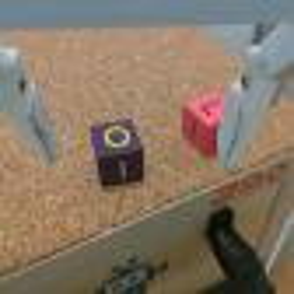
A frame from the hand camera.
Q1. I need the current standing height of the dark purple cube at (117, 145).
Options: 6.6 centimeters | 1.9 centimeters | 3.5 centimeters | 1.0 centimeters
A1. 3.5 centimeters

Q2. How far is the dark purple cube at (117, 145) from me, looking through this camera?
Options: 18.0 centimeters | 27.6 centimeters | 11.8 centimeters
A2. 27.6 centimeters

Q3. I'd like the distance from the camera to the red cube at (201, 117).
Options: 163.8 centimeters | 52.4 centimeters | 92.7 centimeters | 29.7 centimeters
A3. 29.7 centimeters

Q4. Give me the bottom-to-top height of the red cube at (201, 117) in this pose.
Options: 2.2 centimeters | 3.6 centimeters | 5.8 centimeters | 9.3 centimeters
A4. 3.6 centimeters

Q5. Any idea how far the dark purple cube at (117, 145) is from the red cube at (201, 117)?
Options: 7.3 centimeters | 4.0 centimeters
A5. 7.3 centimeters

